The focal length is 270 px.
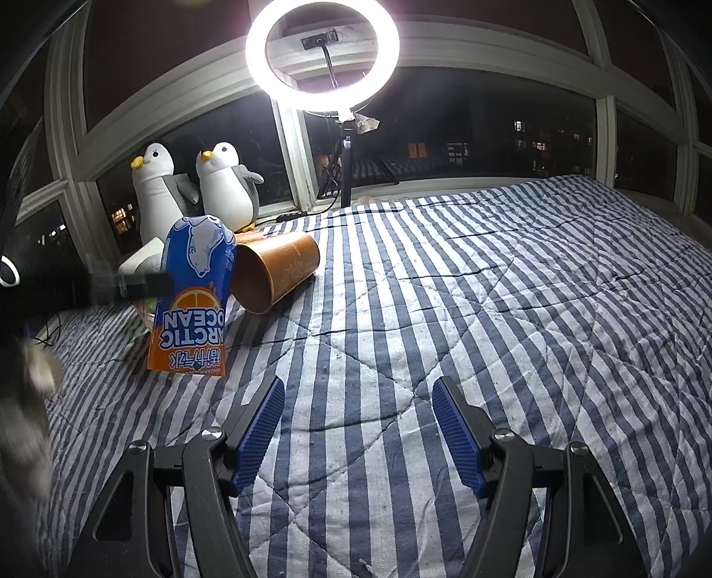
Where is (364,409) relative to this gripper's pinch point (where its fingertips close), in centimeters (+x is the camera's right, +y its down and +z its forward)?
(0.3, 2.6, 3.5)

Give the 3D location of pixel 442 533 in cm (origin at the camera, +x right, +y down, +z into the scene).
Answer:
(4.1, 10.9, 9.4)

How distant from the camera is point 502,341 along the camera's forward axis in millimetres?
186

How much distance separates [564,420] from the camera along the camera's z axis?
0.123 meters

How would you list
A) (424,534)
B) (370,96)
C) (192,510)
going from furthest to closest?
1. (370,96)
2. (424,534)
3. (192,510)

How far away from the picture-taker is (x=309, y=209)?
0.587 m

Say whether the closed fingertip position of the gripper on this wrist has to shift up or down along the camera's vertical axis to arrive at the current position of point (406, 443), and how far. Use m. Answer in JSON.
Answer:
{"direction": "down", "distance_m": 0.040}

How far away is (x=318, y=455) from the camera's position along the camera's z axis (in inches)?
5.60

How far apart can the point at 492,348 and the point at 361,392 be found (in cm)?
10.0

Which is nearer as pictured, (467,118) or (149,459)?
(149,459)

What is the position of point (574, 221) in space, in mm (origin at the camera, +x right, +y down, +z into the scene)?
(347, -140, 322)

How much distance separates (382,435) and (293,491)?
0.061 meters

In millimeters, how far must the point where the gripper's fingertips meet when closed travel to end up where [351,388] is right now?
52

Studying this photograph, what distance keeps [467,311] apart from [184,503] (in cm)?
25.9

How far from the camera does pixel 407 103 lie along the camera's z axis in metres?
0.488

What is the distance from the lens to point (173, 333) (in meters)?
0.163

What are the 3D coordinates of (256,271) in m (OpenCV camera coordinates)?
(-0.103, -0.038, 0.267)

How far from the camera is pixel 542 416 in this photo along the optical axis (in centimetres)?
13.1

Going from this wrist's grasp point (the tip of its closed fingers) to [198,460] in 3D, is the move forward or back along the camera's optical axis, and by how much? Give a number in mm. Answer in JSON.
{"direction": "back", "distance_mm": 69}

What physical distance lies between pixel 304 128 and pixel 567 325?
0.590 m

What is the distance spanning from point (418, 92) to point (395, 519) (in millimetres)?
708

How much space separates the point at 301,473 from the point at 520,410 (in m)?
0.136

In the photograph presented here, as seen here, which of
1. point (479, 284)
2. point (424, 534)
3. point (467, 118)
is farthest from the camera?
point (467, 118)

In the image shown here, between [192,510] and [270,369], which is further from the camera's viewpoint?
[270,369]

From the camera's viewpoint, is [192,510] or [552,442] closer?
[192,510]

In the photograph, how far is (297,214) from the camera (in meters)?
0.550

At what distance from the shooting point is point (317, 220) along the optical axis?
0.463 meters
